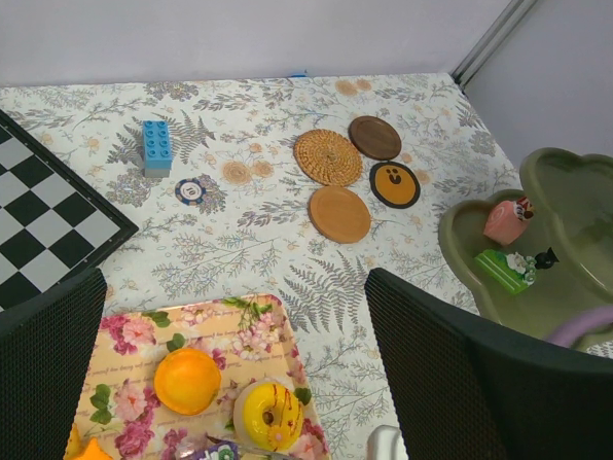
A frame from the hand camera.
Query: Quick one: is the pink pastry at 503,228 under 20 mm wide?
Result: No.
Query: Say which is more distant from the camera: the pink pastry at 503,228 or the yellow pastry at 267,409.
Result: The pink pastry.
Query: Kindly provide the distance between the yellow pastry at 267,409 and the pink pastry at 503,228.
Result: 444 mm.
